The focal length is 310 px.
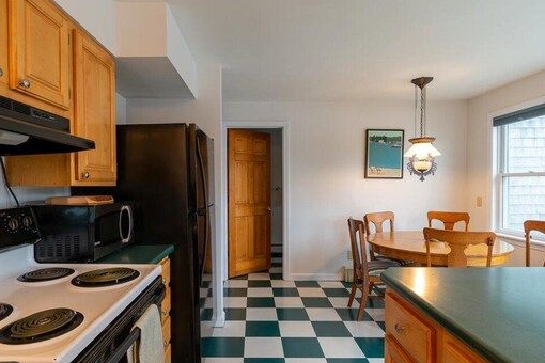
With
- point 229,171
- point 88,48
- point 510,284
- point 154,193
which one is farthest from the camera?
point 229,171

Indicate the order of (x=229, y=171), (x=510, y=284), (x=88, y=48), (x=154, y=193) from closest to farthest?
(x=510, y=284) → (x=88, y=48) → (x=154, y=193) → (x=229, y=171)

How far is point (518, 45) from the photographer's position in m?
2.50

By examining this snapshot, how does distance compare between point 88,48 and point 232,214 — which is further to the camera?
point 232,214

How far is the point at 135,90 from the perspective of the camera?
7.55 feet

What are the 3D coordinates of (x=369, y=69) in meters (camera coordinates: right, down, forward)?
(0.88, -1.03, 2.94)

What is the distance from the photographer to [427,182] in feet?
13.5

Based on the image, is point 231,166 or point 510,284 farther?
point 231,166

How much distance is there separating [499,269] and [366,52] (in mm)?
1821

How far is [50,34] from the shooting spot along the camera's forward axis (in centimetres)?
121

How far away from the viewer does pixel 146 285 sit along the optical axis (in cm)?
130

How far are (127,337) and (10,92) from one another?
930mm

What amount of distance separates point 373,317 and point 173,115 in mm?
2575

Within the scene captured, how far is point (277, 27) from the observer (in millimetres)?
2075

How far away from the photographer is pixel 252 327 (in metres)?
2.70

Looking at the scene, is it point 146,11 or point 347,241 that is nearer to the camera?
point 146,11

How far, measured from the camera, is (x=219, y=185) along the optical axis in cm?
275

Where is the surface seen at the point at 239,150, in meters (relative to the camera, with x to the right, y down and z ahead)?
(-0.45, -0.42, 4.10)

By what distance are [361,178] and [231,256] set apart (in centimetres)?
194

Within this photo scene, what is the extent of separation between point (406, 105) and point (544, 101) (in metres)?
1.32

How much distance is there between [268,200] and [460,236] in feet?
9.27

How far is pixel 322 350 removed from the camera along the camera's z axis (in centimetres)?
237

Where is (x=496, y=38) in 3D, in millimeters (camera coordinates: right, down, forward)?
(1606, -1032, 2371)
